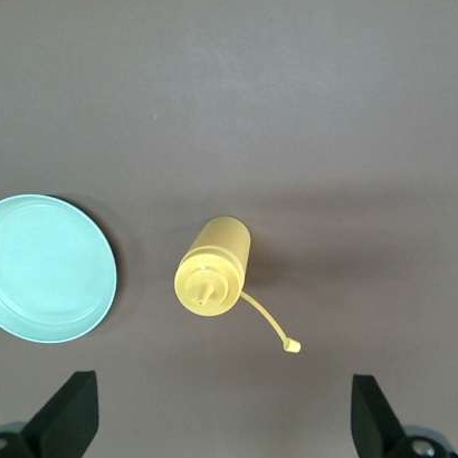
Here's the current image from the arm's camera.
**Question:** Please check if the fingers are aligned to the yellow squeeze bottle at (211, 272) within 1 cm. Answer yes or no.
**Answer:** No

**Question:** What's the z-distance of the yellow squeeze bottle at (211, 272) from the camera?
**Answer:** 38.6 cm

